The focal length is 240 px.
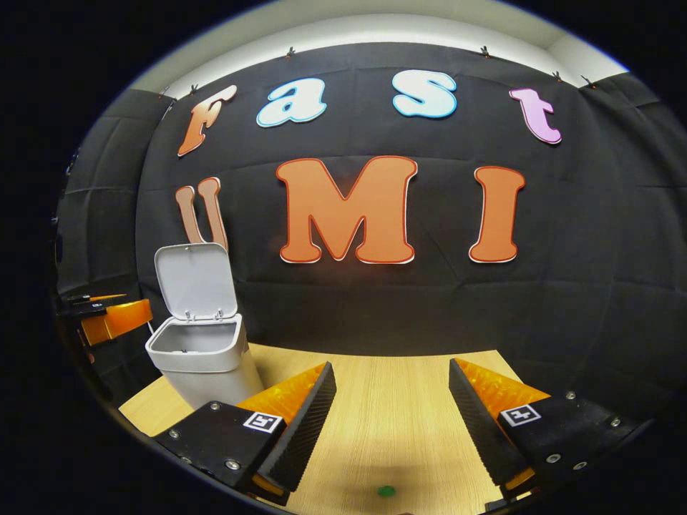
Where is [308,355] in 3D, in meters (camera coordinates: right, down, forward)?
(-0.129, 0.362, 0.693)

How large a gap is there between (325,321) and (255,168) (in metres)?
0.549

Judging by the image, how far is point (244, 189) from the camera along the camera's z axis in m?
0.607

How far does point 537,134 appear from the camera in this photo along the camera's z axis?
370mm

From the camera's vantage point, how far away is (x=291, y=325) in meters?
0.697

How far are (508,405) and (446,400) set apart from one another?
496mm

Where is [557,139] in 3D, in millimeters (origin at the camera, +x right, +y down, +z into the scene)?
(586, -407, 349)

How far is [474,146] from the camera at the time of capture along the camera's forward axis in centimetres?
43.9

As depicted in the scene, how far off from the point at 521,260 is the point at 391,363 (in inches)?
20.20

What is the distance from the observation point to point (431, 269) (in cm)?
55.0

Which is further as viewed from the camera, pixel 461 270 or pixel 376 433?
pixel 461 270

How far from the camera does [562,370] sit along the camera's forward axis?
497mm

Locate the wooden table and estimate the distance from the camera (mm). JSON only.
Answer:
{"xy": [389, 429], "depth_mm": 340}

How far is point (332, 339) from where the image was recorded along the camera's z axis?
0.677m

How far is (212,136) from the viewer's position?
57.0cm

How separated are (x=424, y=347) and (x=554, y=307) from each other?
0.461 metres

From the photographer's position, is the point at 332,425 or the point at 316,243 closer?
the point at 332,425

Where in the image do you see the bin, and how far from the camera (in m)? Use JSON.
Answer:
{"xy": [205, 357], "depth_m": 0.280}

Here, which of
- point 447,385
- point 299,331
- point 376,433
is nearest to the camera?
point 376,433
